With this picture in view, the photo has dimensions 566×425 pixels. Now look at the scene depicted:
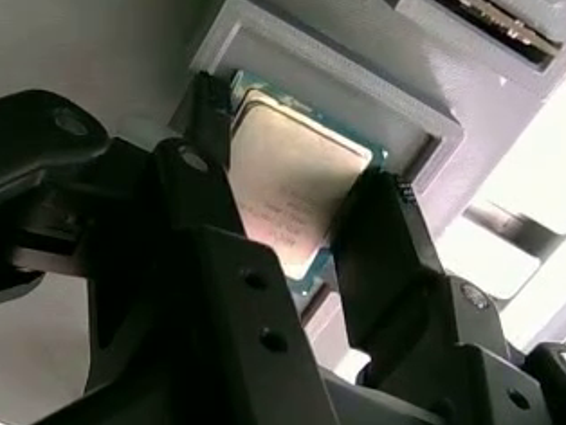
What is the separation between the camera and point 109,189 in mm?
108

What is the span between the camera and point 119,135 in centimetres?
12.0

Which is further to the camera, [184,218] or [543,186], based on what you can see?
[543,186]

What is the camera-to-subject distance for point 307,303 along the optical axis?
170mm

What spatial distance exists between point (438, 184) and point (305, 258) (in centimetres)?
3.8

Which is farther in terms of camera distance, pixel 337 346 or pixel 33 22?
pixel 337 346

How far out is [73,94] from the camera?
0.155 meters

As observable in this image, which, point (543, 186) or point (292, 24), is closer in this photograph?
point (292, 24)

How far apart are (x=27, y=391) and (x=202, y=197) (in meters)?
0.115

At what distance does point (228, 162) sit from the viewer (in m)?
0.123

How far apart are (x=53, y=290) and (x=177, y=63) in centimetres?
6.7

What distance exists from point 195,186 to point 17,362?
107mm

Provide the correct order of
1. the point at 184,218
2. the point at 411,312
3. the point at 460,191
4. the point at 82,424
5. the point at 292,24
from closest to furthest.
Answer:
the point at 82,424
the point at 184,218
the point at 411,312
the point at 292,24
the point at 460,191

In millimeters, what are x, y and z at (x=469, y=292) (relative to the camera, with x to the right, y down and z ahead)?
(31, 14, 123)

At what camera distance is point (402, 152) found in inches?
6.18

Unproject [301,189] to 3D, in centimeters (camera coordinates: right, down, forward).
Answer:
(0.4, -0.5, 15.1)

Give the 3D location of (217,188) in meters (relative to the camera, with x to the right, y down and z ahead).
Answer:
(-0.010, -0.004, 0.112)

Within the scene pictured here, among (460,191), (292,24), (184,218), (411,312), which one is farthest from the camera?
(460,191)

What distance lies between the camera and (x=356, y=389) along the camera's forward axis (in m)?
0.089

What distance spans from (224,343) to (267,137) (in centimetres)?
7.3

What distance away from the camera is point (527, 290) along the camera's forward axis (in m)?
0.194

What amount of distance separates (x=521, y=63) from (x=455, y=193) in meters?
0.044

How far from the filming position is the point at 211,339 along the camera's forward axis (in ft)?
0.257
